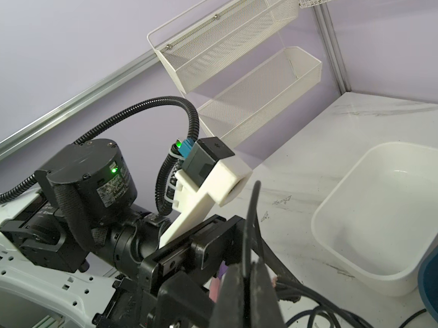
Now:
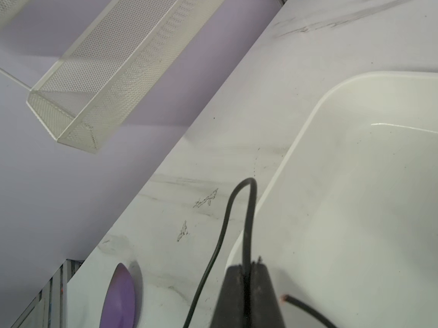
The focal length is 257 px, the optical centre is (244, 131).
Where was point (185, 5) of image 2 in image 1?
[295, 87]
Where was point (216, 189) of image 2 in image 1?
[290, 195]
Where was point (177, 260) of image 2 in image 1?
[261, 231]
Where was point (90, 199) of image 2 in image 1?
hidden
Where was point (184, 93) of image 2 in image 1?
[266, 136]
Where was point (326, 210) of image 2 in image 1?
[364, 209]
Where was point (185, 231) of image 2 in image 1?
[267, 217]
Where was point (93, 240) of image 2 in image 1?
hidden
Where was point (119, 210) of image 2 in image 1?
hidden
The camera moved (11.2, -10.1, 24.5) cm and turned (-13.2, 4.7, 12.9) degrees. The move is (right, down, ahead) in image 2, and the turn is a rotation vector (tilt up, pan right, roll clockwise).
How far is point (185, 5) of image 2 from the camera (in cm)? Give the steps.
Match in image 1: (295, 87)
Lens distortion: small, but non-square pixels can throw off triangulation
Depth ≈ 34.7 cm
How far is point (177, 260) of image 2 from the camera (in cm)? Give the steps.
Match in image 1: (261, 231)
Lens distortion: small, but non-square pixels can throw off triangulation
Depth ≈ 35.0 cm
